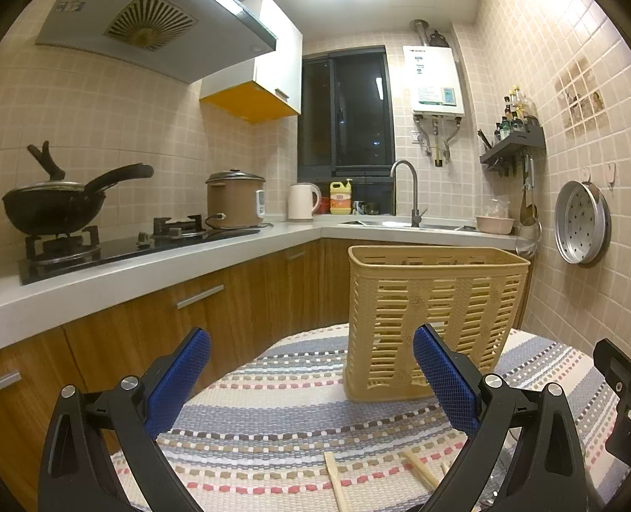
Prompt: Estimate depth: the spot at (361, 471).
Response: around 14.2 centimeters

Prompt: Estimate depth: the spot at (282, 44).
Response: around 108.5 centimeters

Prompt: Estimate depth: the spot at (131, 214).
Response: around 80.0 centimeters

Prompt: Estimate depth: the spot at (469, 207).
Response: around 138.6 centimeters

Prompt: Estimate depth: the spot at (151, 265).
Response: around 35.5 centimeters

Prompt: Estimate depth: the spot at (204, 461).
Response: around 14.2 centimeters

